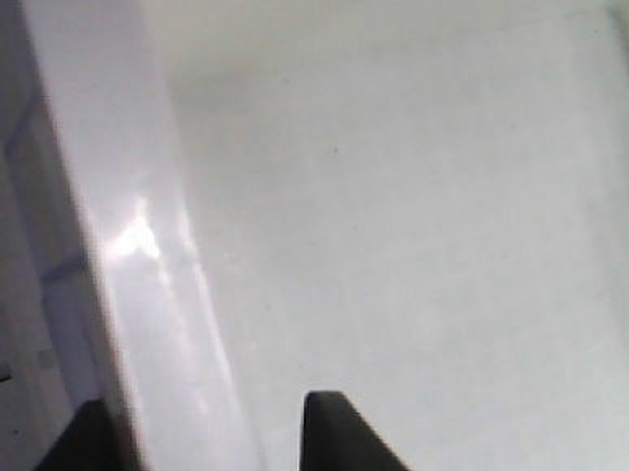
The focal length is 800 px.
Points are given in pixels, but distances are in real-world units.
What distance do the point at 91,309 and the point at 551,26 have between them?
0.384 metres

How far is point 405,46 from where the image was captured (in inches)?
15.17

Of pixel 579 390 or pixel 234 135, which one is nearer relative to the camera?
pixel 234 135

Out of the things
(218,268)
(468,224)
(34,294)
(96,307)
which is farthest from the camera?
(468,224)

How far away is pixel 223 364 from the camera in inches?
3.81

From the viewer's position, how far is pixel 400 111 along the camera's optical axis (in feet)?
1.252

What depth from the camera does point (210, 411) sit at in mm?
96

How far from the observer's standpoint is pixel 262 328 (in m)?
0.333

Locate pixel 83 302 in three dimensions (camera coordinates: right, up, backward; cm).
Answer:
(-3.0, -0.9, -10.3)

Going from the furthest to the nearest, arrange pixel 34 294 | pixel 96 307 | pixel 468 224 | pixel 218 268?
1. pixel 468 224
2. pixel 218 268
3. pixel 34 294
4. pixel 96 307

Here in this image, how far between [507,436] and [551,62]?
0.629ft

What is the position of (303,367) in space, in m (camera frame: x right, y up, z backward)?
(-0.005, -0.056, -0.338)

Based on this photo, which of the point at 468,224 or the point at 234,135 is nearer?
the point at 234,135

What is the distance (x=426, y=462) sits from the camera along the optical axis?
14.16 inches

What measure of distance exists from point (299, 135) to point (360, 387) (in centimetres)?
11.2

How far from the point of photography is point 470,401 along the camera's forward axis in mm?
380

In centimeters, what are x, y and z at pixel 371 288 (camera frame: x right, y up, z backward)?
(2.5, -2.4, -36.1)

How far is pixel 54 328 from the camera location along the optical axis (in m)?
0.124

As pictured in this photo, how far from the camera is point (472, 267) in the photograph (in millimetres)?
394

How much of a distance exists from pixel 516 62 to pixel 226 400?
1.177ft

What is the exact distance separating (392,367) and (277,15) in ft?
0.541

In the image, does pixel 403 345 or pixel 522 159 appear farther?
pixel 522 159

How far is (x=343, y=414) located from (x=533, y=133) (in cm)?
34.2
